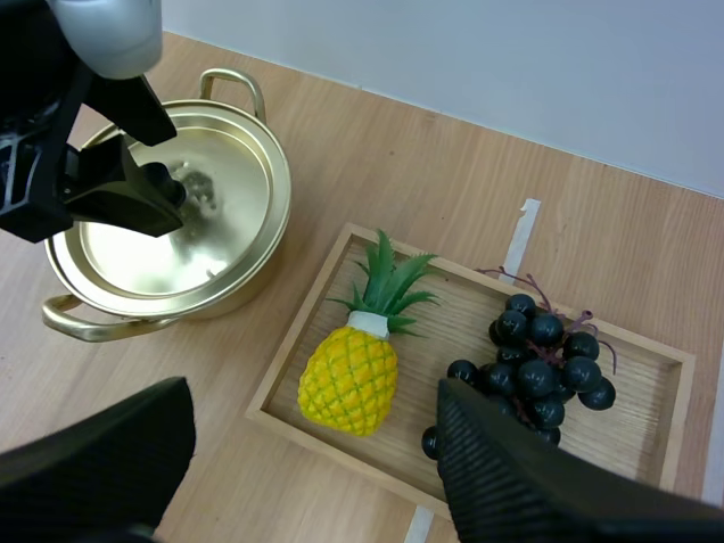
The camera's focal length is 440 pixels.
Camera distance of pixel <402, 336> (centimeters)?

32.3cm

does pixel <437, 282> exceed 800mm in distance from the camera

No

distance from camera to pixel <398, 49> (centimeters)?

36.7cm

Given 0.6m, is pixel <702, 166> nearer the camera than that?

Yes

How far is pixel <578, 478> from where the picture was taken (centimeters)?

6.5cm

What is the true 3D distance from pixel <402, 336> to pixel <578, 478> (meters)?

0.258m

